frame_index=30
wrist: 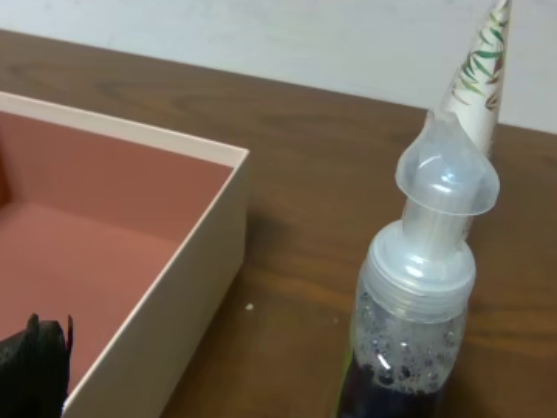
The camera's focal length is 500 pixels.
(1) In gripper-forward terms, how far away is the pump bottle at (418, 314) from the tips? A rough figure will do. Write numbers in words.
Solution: sixty-six millimetres
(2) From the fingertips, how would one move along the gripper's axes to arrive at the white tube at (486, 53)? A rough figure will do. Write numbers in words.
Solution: ninety-three millimetres to the right, twenty-two millimetres up, two hundred five millimetres forward
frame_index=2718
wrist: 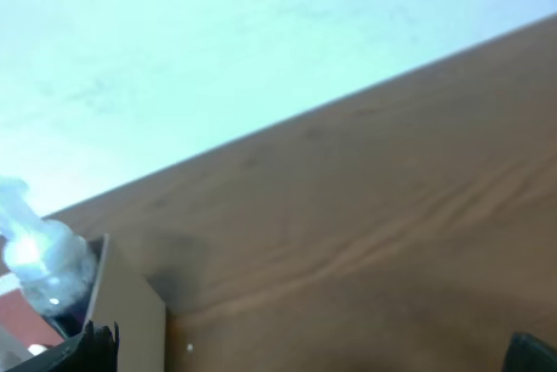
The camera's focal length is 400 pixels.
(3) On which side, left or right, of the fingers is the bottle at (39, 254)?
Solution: left
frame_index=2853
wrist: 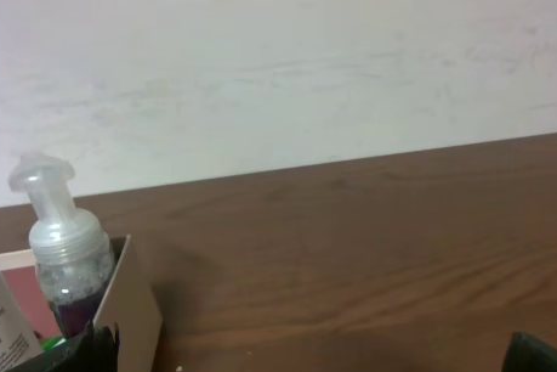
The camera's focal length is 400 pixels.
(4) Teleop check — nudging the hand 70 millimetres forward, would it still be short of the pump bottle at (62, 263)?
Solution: yes
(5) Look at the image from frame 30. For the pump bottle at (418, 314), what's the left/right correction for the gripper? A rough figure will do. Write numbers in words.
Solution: thirty-six millimetres to the right
